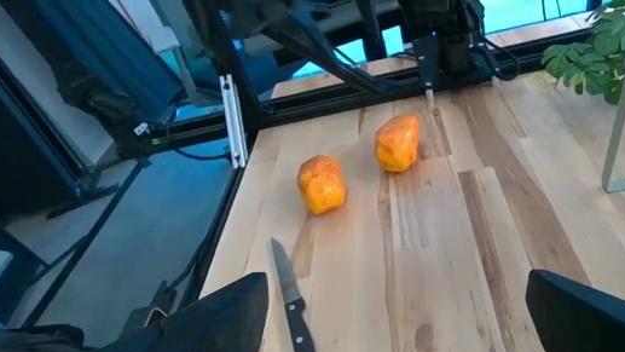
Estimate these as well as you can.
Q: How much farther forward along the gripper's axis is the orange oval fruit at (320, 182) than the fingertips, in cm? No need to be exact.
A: 36 centimetres
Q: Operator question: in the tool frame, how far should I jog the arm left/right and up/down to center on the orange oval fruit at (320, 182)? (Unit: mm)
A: 68 millimetres to the left and 69 millimetres down
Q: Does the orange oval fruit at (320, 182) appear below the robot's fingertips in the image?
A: no
